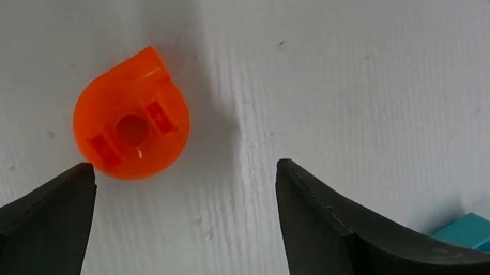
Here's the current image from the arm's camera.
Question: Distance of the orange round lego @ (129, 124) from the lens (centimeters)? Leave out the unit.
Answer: 16.5

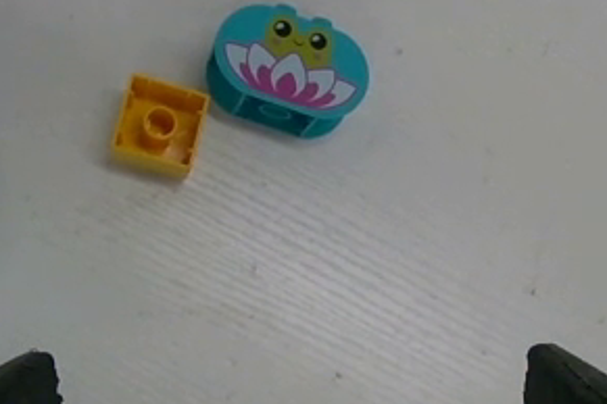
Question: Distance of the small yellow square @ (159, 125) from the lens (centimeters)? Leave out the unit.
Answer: 32.8

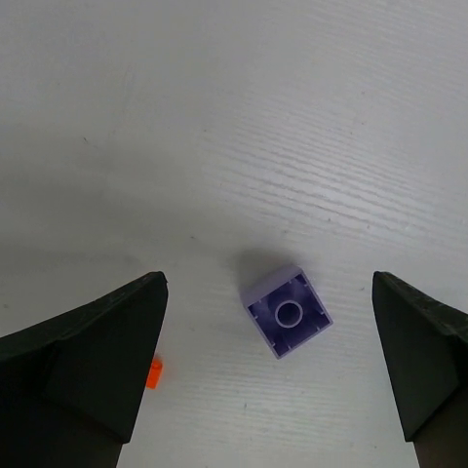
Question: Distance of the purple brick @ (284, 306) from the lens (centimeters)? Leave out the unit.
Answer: 17.8

